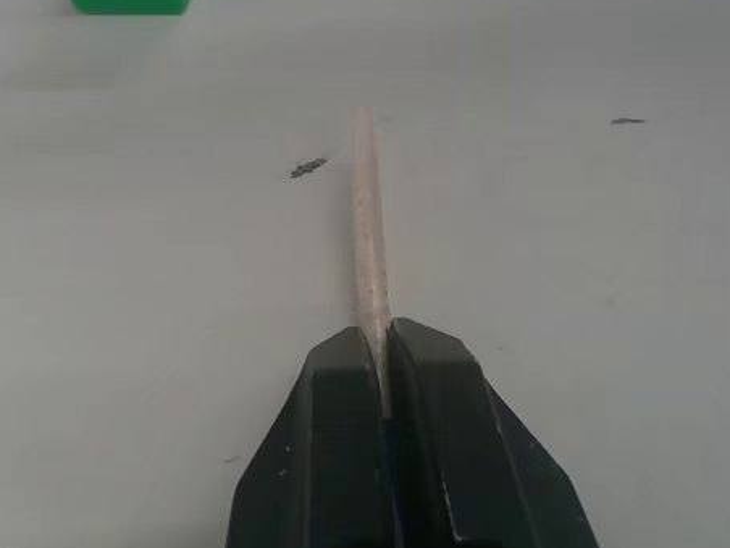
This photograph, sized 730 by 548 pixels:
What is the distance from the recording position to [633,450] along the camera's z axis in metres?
0.091

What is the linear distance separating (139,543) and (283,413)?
3.2cm

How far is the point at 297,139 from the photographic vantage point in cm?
12.6

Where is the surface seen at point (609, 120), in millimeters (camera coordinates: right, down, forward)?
(47, -29, 124)

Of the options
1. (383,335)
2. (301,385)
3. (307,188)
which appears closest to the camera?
(301,385)

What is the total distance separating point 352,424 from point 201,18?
0.393 ft

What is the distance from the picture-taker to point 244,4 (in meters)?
0.152

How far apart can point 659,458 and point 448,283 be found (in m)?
0.040

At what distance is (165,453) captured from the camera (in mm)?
94

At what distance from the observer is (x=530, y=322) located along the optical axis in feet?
0.336

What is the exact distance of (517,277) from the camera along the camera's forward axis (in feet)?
0.350

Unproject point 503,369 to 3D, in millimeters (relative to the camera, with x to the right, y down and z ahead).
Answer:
(21, 15, 98)

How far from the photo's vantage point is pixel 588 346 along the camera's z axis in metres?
0.100

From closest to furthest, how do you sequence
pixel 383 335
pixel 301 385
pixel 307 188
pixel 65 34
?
1. pixel 301 385
2. pixel 383 335
3. pixel 307 188
4. pixel 65 34

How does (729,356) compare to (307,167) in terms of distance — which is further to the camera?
(307,167)

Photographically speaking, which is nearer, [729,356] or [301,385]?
[301,385]

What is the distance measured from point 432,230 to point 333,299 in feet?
0.072

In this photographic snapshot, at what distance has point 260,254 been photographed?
0.112 metres

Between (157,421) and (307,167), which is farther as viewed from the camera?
(307,167)

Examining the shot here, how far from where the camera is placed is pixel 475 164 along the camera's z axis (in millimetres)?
120

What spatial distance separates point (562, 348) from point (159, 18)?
122mm

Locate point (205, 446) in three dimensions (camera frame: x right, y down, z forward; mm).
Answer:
(-24, 26, 94)

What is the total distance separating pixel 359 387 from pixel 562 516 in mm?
26
